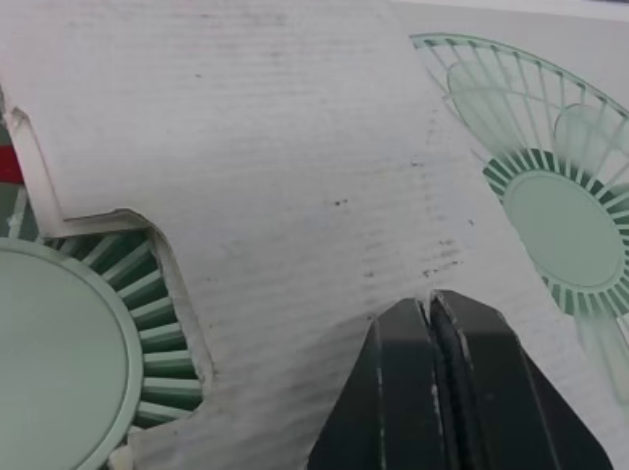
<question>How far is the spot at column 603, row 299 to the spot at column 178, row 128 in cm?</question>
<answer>9.2cm</answer>
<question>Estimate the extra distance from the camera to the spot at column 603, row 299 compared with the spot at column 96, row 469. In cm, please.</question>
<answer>4.1cm</answer>
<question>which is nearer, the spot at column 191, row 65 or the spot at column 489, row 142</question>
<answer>the spot at column 191, row 65</answer>
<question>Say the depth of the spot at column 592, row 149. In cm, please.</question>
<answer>15.5cm</answer>
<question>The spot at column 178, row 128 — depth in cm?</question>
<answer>11.2cm</answer>
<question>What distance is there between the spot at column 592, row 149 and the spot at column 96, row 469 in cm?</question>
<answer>13.2cm</answer>
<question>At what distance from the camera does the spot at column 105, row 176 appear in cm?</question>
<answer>10.4cm</answer>
